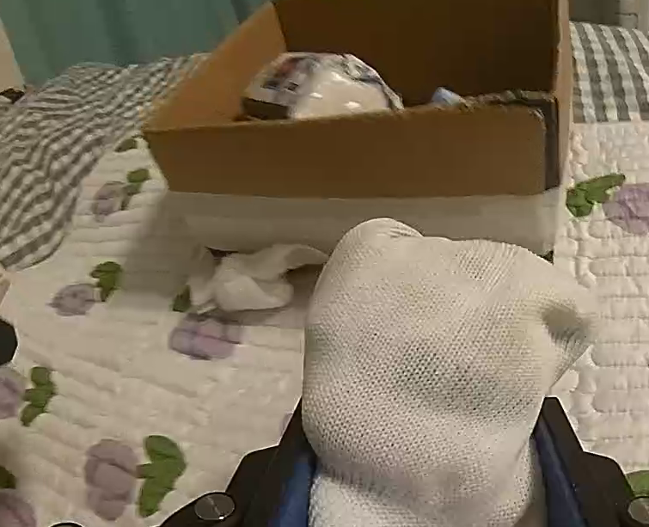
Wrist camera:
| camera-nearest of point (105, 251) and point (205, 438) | point (205, 438) |
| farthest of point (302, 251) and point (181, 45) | point (181, 45) |
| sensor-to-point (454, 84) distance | 0.370 m |
